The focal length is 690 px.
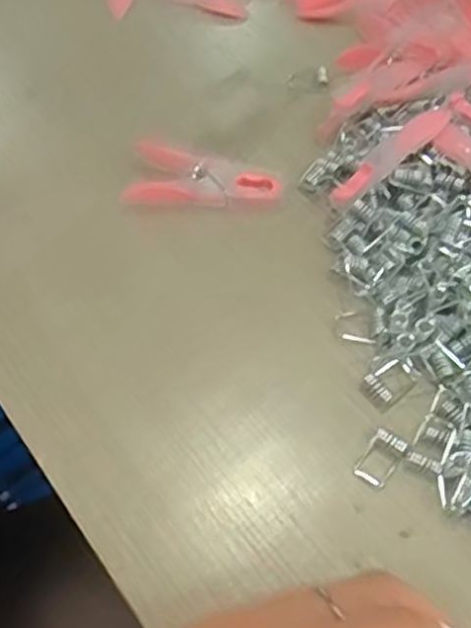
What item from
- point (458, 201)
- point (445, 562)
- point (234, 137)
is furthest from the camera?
point (234, 137)

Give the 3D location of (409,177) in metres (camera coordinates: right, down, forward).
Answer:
(0.086, -0.067, 0.345)

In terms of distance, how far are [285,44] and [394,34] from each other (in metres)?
0.064

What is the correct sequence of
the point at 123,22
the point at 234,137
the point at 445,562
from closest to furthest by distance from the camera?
the point at 445,562 → the point at 234,137 → the point at 123,22

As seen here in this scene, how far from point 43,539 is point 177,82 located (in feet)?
1.136

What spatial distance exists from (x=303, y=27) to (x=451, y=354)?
0.786 ft

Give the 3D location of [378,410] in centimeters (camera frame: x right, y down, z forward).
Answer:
(5.9, 4.0, 28.9)

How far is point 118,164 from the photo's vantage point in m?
0.352

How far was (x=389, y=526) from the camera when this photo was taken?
0.859 ft

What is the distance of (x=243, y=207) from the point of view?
34.6 centimetres

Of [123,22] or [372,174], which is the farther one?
[123,22]

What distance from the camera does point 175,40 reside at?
16.57 inches

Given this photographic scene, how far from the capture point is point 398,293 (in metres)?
0.313

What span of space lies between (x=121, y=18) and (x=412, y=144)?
0.208 m

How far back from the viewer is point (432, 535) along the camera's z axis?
0.856 ft

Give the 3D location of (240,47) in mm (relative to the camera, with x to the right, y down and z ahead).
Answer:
(3, -160, 421)

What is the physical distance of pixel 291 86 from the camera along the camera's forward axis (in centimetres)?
40.5

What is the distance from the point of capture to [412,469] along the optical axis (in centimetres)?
27.6

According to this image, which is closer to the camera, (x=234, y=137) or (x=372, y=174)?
(x=372, y=174)

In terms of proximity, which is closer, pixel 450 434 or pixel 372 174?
pixel 450 434

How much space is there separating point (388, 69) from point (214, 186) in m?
0.131

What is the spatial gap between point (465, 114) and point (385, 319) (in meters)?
0.131

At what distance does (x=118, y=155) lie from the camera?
1.164 feet
